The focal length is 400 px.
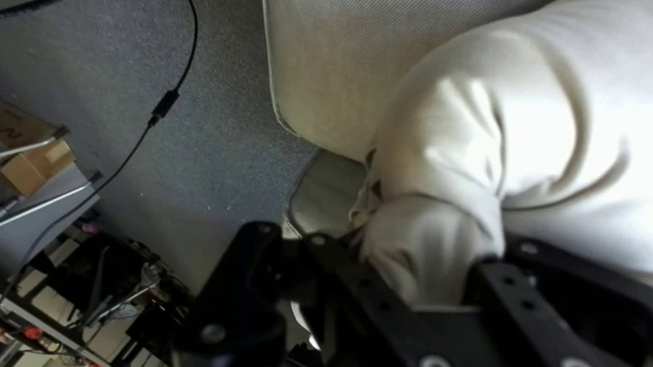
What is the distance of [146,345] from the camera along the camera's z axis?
239.9 cm

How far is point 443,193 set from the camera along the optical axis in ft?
0.41

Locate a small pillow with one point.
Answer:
(601,96)

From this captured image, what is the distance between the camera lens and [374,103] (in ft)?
0.95

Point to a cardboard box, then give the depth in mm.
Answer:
(34, 166), 1604 mm

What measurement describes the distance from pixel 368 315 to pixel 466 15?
0.616ft

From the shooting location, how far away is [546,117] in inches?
5.20

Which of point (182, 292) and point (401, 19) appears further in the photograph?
point (182, 292)

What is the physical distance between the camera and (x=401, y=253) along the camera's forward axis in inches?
4.49

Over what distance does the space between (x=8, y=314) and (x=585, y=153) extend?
6.717 ft

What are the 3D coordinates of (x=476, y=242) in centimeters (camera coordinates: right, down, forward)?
(4.4, 1.7, 11.6)

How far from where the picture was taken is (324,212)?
0.33m

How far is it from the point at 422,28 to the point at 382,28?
0.03m

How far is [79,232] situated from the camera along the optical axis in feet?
7.87

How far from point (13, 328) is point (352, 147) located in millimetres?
1974

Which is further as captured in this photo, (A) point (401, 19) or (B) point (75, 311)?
(B) point (75, 311)

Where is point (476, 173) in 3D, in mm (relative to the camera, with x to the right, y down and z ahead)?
(48, -3, 128)

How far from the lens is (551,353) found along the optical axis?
2.84 inches

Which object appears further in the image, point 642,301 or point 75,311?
point 75,311
